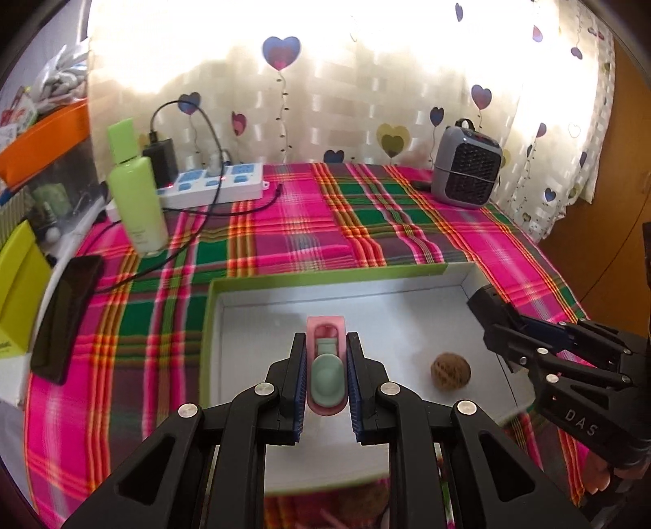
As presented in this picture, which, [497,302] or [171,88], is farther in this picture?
[171,88]

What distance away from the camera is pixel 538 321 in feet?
0.423

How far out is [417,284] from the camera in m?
0.222

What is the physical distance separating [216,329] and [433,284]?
0.196 metres

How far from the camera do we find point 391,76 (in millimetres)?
350

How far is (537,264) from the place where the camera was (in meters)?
0.294

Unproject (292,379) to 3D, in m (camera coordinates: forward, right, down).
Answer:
(0.083, -0.011, 0.036)

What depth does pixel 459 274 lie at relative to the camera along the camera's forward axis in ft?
0.738

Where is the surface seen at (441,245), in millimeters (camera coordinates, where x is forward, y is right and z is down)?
(286, 144, -39)

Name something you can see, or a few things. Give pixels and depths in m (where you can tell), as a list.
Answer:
- brown walnut (451,370): 0.153 m
- power strip (212,187): 0.294 m
- green bottle (136,195): 0.183 m
- grey heater (466,167): 0.312 m
- black phone (65,313)

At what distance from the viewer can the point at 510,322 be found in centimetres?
13.5

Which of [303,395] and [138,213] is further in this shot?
[138,213]

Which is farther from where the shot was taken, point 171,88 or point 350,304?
point 171,88

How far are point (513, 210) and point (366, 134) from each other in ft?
2.159

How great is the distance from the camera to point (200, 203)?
0.975 feet

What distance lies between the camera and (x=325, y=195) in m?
0.344

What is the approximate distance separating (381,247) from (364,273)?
0.083 m

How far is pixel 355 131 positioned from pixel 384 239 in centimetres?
27.8
